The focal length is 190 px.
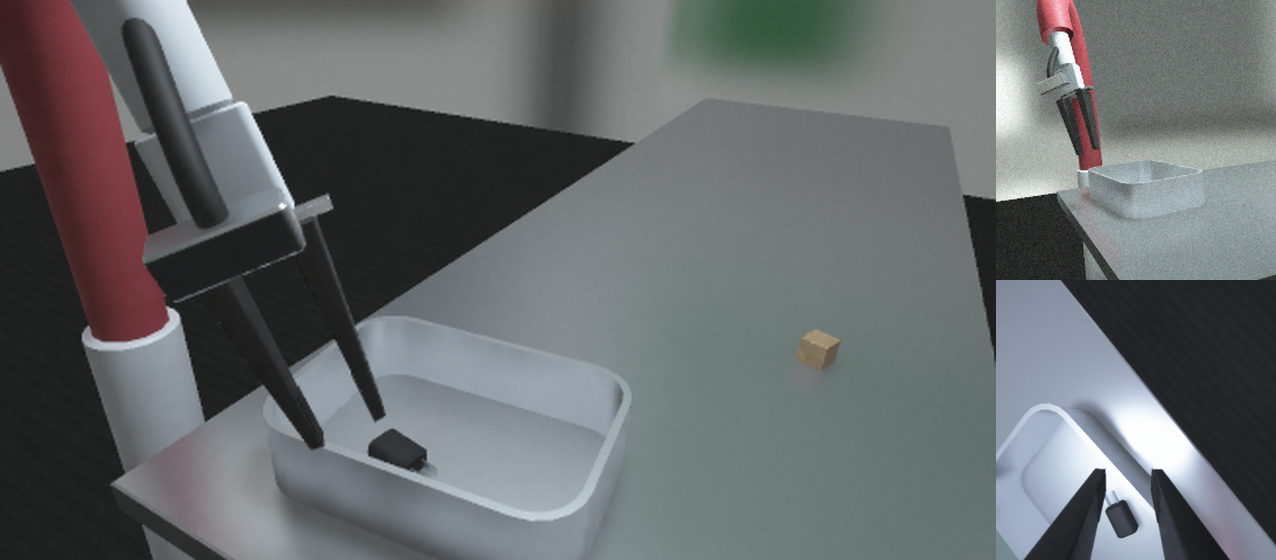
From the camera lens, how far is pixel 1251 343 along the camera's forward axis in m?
1.079

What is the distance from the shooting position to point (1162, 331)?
3.968 ft

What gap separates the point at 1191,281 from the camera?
3.870ft

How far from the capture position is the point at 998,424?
31.4 centimetres

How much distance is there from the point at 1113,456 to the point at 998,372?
25.2cm

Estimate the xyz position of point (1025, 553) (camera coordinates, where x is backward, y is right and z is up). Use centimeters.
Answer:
(-22.1, -13.9, -16.8)

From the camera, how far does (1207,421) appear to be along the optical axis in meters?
1.114

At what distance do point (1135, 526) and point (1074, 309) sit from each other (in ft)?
0.979

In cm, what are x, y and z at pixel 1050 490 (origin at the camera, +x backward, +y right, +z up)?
(-27.9, -12.9, -10.8)

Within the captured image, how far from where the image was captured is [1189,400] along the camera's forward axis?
1.147 m

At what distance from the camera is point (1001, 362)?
315 millimetres

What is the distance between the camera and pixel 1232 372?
1095mm

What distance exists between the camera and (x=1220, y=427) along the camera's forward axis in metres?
1.095

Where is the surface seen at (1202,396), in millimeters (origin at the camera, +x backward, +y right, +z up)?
(-1129, 372, 122)
